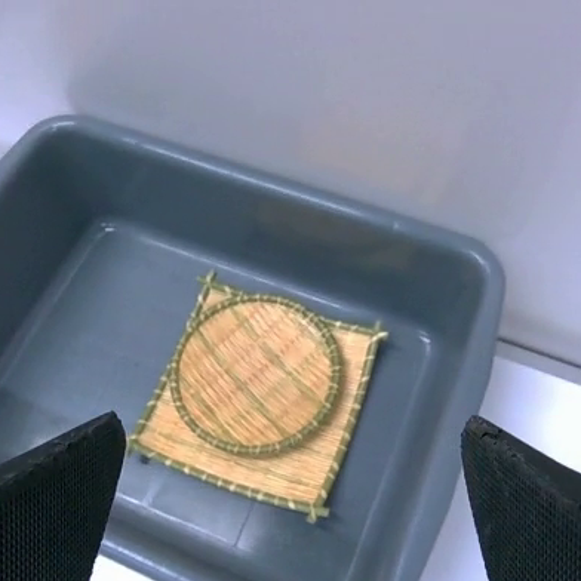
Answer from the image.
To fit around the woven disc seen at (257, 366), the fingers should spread 17.8 centimeters.
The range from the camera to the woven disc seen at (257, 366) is 61.6 centimeters.
